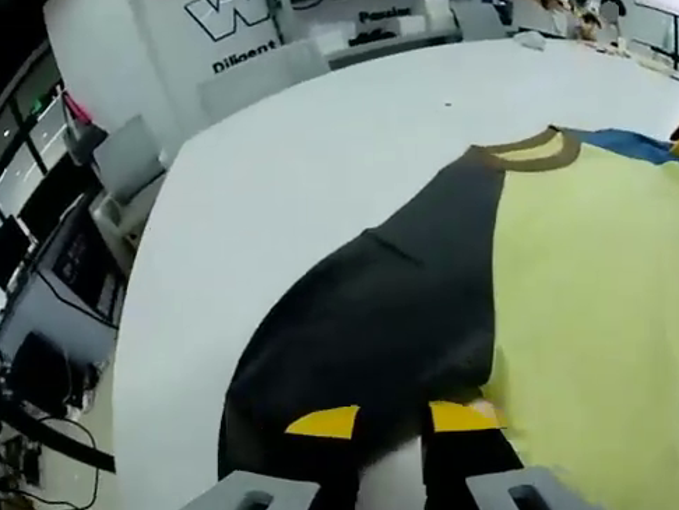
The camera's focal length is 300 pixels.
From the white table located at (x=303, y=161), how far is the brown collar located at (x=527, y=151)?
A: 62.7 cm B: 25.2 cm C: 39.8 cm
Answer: B
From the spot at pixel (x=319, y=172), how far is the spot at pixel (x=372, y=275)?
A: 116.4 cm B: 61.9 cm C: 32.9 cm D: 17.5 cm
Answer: D
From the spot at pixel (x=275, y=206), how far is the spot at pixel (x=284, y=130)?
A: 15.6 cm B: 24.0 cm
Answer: B
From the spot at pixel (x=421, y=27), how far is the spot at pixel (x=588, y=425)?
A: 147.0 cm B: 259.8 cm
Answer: B
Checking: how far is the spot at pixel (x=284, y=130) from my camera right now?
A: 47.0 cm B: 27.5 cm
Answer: A
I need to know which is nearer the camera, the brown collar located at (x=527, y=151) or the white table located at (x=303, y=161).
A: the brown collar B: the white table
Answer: A
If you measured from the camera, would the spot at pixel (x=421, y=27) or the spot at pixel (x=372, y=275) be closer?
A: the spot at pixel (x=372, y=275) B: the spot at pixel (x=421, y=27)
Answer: A
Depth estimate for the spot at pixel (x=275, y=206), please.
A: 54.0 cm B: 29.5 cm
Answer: B
